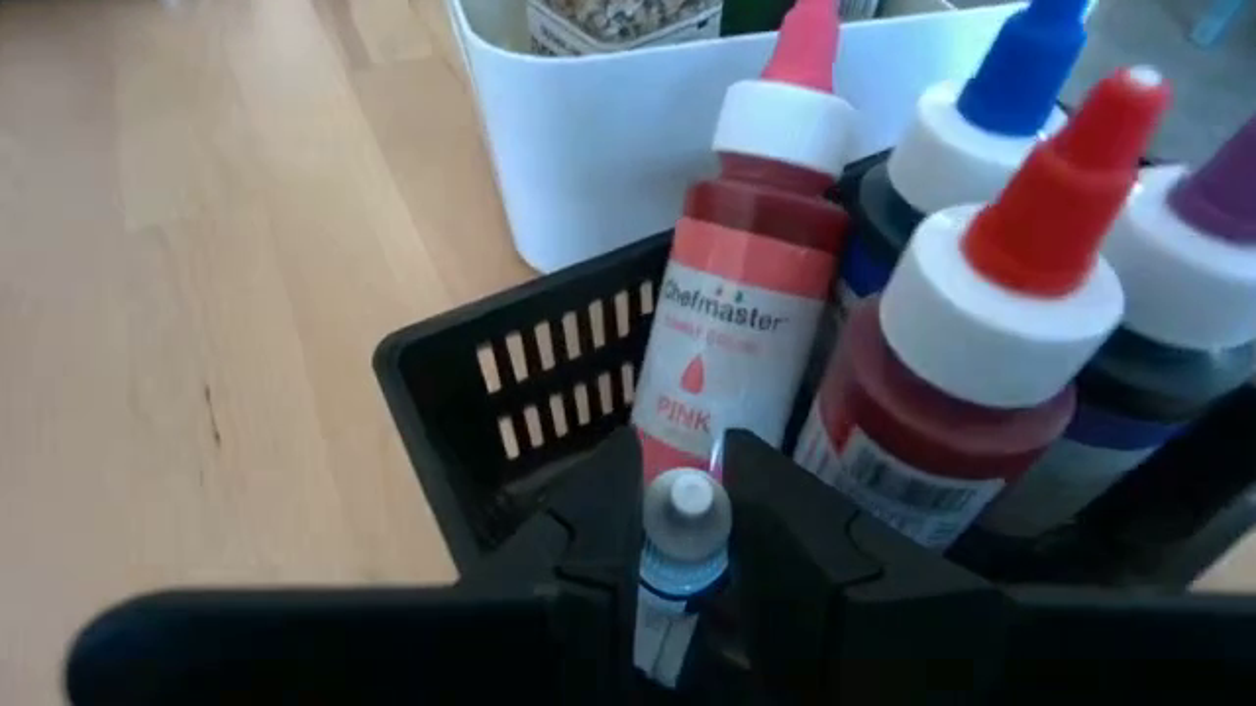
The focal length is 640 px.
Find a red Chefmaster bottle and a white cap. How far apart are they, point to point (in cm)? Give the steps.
Red Chefmaster bottle: pixel (760, 228), depth ≈ 12.1 cm
White cap: pixel (995, 344), depth ≈ 8.2 cm
Offset in the image plane ≈ 3.1 cm
Depth offset = 12.1 - 8.2 = 3.9 cm
Straight-line distance = √(offset in the image plane² + depth offset²) = √(3.1² + 3.9²) = 5.0 cm
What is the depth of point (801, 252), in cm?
12.2
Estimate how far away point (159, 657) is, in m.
0.04
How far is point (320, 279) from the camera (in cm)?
21.6
